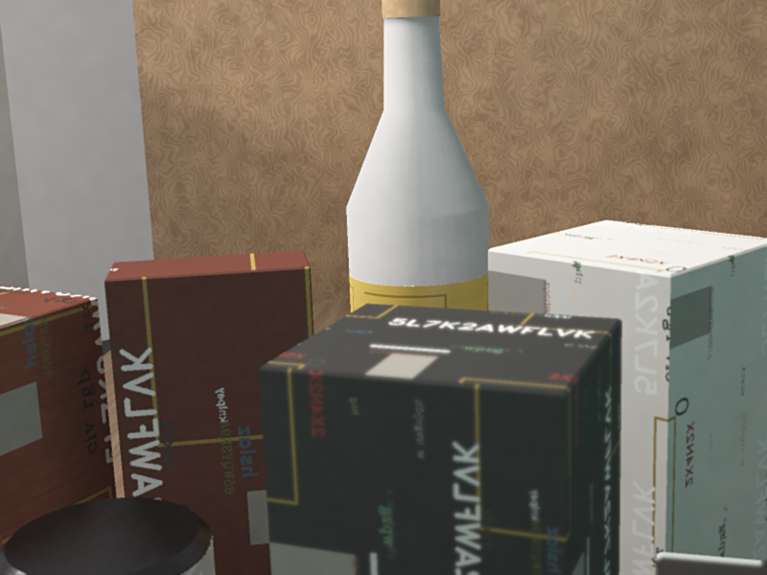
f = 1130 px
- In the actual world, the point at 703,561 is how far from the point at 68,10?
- 3.229 m
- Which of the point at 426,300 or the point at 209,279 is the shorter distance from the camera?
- the point at 209,279
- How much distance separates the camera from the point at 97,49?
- 3.245 m
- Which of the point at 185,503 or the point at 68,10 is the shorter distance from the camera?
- the point at 185,503
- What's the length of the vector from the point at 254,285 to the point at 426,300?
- 0.125 m
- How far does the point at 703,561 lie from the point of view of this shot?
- 0.202 m
